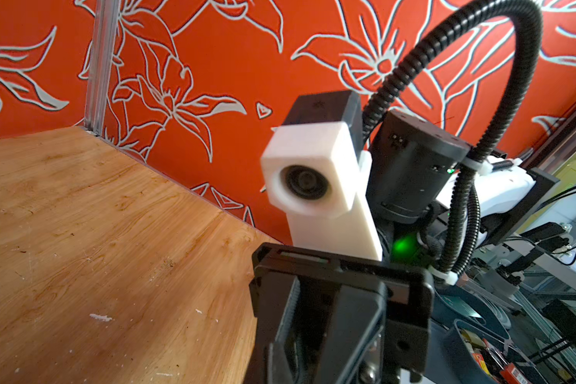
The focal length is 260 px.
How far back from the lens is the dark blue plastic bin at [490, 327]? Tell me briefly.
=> The dark blue plastic bin at [490, 327] sits about 76.9 cm away.
